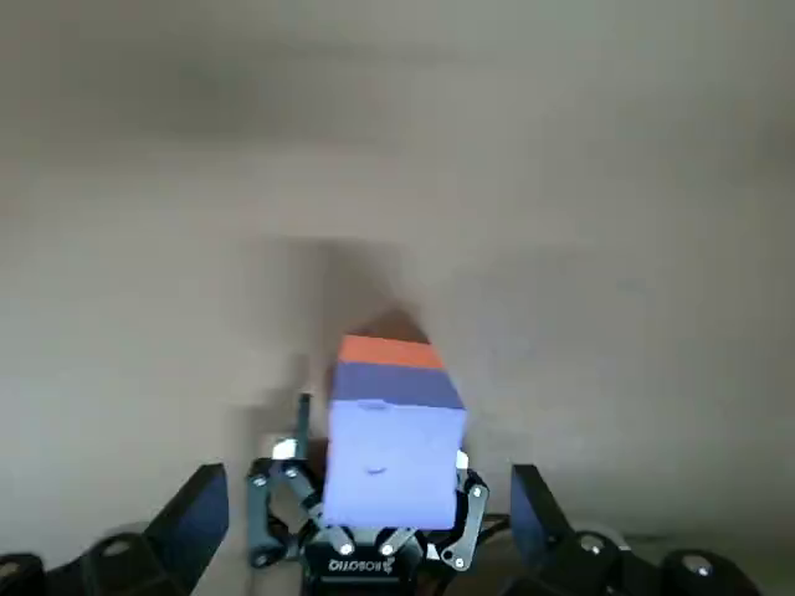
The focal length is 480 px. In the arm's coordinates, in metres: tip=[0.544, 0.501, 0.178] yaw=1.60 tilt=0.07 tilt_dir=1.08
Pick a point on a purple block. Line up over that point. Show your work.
Purple block: pixel (399, 416)
Spot straight below the gripper: (372, 418)
Gap right in the picture ≈ 0.011 m
Gap up in the picture ≈ 0.001 m
Picture right, in the arm's axes = (cos(yaw), sin(yaw)) = (cos(1.60), sin(1.60)) = (-0.029, 1.000)
Picture up, in the arm's axes = (-sin(yaw), cos(yaw)) = (-1.000, -0.029)
Move = gap right * picture right + gap up * picture up = 0.011 * (-0.029, 1.000) + 0.001 * (-1.000, -0.029) = (-0.001, 0.011) m
New position = tip + move = (0.544, 0.501) + (-0.001, 0.011) = (0.543, 0.512) m
Distance to move = sqrt((-0.001)^2 + 0.011^2) = 0.011 m
Lined up to begin with (within 0.02 m)? 0.011 < 0.02, so yes
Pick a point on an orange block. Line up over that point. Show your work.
Orange block: pixel (368, 350)
Spot straight below the gripper: (372, 418)
Gap right in the picture ≈ -0.002 m
Gap up in the picture ≈ 0.006 m
Picture right, in the arm's axes = (cos(yaw), sin(yaw)) = (cos(1.60), sin(1.60)) = (-0.029, 1.000)
Picture up, in the arm's axes = (-sin(yaw), cos(yaw)) = (-1.000, -0.029)
Move = gap right * picture right + gap up * picture up = -0.002 * (-0.029, 1.000) + 0.006 * (-1.000, -0.029) = (-0.006, -0.002) m
New position = tip + move = (0.544, 0.501) + (-0.006, -0.002) = (0.538, 0.499) m
Distance to move = sqrt((-0.006)^2 + (-0.002)^2) = 0.006 m
Lined up to begin with (within 0.02 m)? 0.006 < 0.02, so yes
